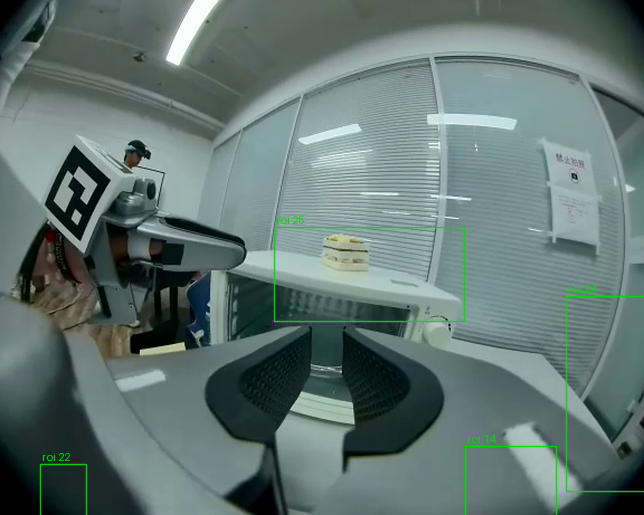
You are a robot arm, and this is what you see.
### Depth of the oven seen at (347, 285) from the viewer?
Along the camera's viewing axis, the oven seen at (347, 285) is 23.4 cm out.

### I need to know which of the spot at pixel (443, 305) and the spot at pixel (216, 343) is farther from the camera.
Depth comparison of the spot at pixel (443, 305) and the spot at pixel (216, 343): the farther is the spot at pixel (216, 343).

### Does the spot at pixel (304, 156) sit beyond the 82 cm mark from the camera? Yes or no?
Yes.

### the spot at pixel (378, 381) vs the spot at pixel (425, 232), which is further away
Of the two, the spot at pixel (378, 381) and the spot at pixel (425, 232), the farther is the spot at pixel (425, 232).

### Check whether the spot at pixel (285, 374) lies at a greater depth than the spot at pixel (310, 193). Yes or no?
No.

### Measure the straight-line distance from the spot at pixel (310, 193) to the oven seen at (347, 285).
Taking depth into account, the spot at pixel (310, 193) and the oven seen at (347, 285) are 94.3 cm apart.

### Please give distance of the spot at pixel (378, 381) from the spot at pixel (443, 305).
The distance separating the spot at pixel (378, 381) and the spot at pixel (443, 305) is roughly 20.2 cm.

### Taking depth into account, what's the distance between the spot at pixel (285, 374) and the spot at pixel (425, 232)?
In the real scene, the spot at pixel (285, 374) and the spot at pixel (425, 232) are separated by 77.7 cm, point to point.

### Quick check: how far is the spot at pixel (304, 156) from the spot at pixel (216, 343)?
The Euclidean distance from the spot at pixel (304, 156) to the spot at pixel (216, 343) measures 120.9 cm.

